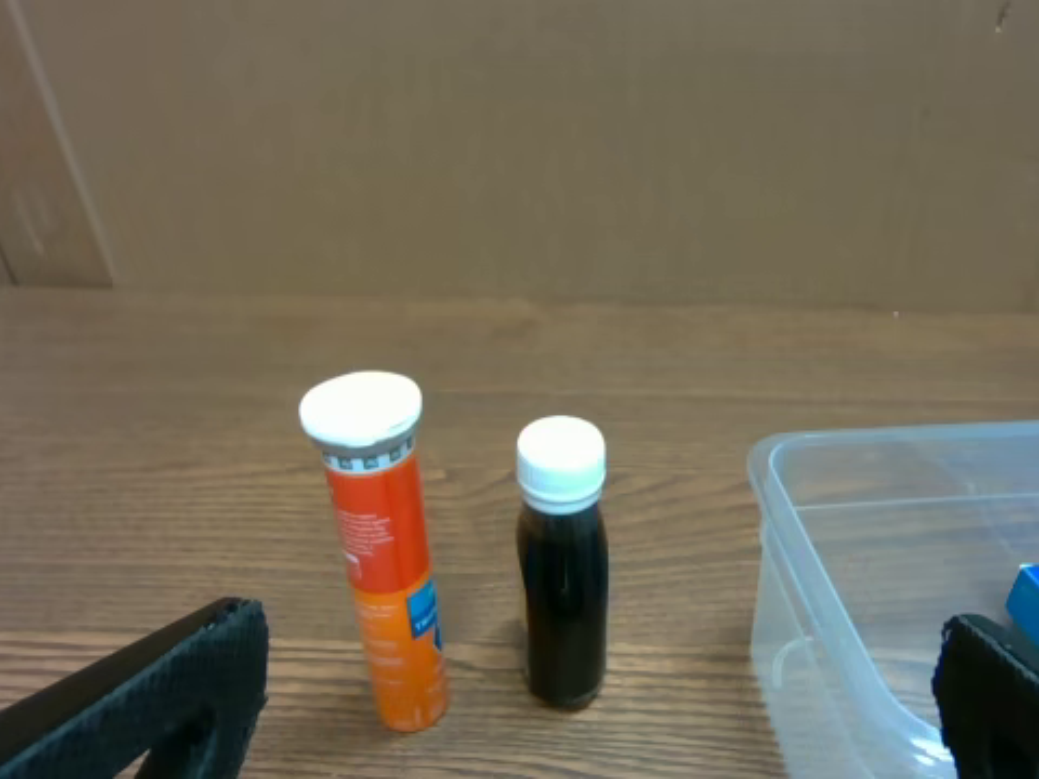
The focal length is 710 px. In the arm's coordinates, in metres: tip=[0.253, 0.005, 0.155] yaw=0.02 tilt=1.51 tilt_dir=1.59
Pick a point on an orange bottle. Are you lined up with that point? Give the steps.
Orange bottle: at (360, 412)
Spot straight below the gripper: below the image
Offset right in the image ≈ -0.066 m
Offset up in the image ≈ 0.102 m
Image right, in the arm's axes = (cos(yaw), sin(yaw)) = (cos(0.02), sin(0.02)) = (1.000, 0.020)
Image up, in the arm's axes = (-sin(yaw), cos(yaw)) = (-0.020, 1.000)
Move = offset right · image right + offset up · image up = -0.066 · (1.000, 0.020) + 0.102 · (-0.020, 1.000) = (-0.068, 0.101) m
Target = tip + move = (0.253, 0.005) + (-0.068, 0.101) = (0.185, 0.106) m
Distance to move = √((-0.068)² + 0.101²) = 0.122 m
Lined up (within 0.02 m)? 0.122 ≥ 0.02, so no
